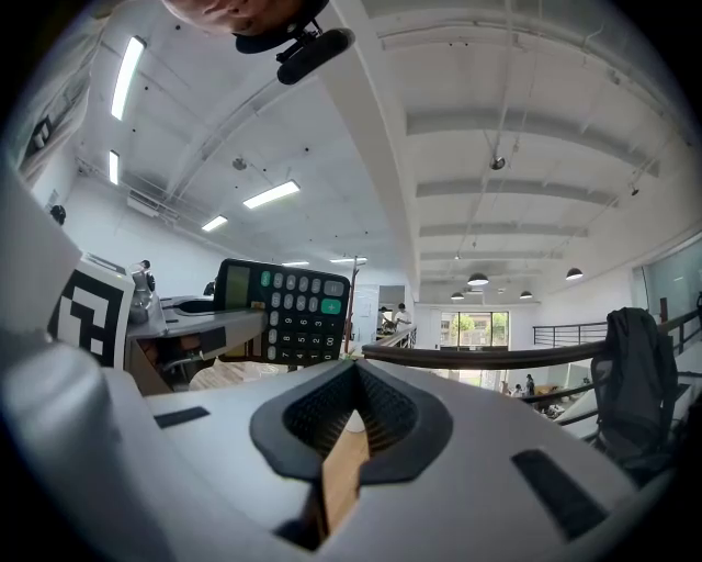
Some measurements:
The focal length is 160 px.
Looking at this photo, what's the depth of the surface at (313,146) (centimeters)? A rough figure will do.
228 cm.
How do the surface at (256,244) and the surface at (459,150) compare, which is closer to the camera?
The surface at (459,150).
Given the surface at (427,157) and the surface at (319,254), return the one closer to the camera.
The surface at (427,157).
